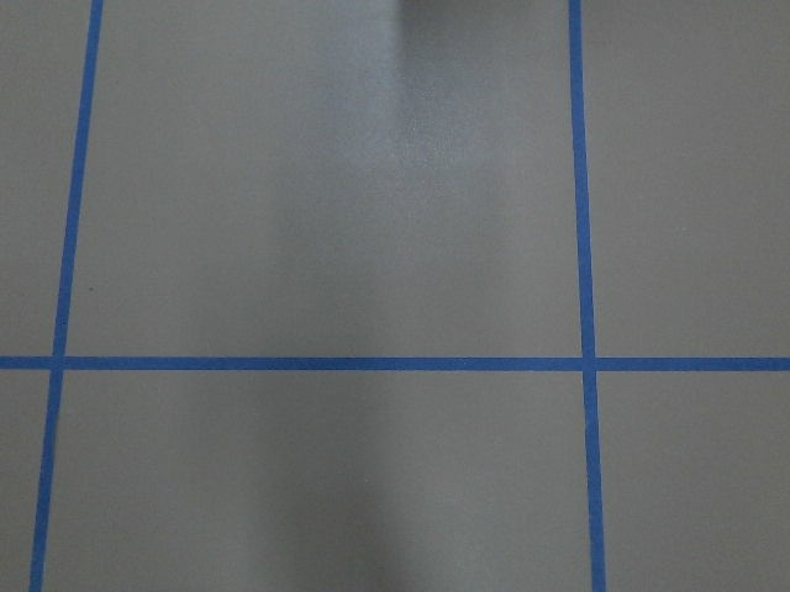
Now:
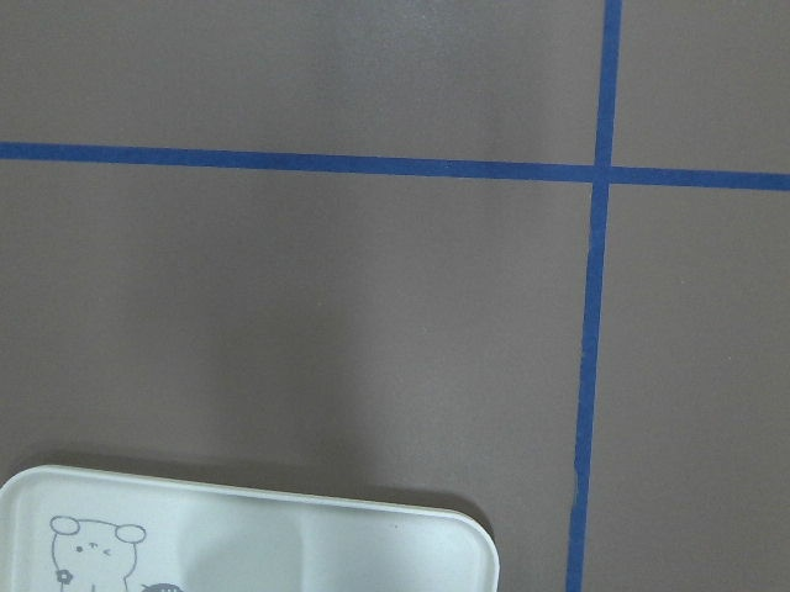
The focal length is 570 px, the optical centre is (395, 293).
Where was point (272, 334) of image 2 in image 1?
[324, 510]
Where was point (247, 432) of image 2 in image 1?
out of view
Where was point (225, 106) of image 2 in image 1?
[287, 322]
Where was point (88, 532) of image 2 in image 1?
out of view
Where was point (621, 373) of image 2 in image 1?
[626, 534]
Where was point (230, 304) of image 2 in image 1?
[289, 484]
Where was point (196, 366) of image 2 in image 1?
[260, 541]
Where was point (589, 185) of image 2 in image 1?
[579, 373]
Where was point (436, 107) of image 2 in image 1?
[452, 317]
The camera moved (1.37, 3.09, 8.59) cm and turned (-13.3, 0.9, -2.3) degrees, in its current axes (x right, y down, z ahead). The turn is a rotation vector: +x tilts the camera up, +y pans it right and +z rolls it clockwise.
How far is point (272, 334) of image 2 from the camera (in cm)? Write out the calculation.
In image 1: (324, 510)
Lens distortion: small
With the camera's turn undone = (324, 510) rotated by (13.3, -0.9, 2.3) degrees = (314, 366)
Shift in x = 314 − 272 = 42 px
Pixels from centre = 314 − 395 = -81 px
Depth = (focal length × move right − pixels from centre × move ahead) ÷ shift = (570 × 1.37 − (-81) × 8.59) ÷ 42 = (780.9 − (-695.79)) ÷ 42 = 1476.69 ÷ 42 = 35.2 cm
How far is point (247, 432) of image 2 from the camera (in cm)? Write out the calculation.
In image 1: out of view, so can't triangulate
Depth ≈ 35.4 cm
